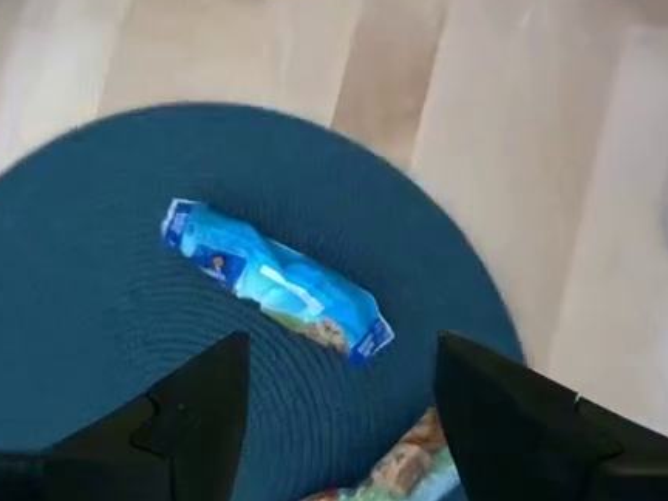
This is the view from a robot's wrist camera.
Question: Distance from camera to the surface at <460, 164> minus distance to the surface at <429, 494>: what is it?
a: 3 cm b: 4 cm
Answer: b: 4 cm

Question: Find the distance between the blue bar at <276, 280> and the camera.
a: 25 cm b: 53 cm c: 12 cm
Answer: a: 25 cm

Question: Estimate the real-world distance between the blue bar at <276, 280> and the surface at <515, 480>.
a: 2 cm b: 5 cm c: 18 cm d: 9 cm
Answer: c: 18 cm

